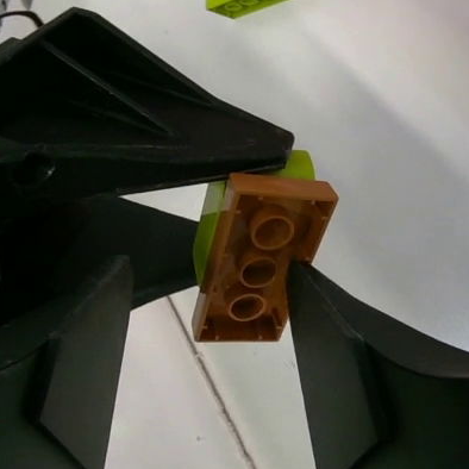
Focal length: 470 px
Going sideways, which direction moves the gripper away from the orange brick @ x=260, y=257: right or left? left
The yellow-green brick @ x=212, y=224 needs to end up where the orange brick @ x=260, y=257 is; how far left/right, up/down and forward/back should it go by the camera's axes? right by 1.5 centimetres, down by 1.0 centimetres, back by 0.7 centimetres
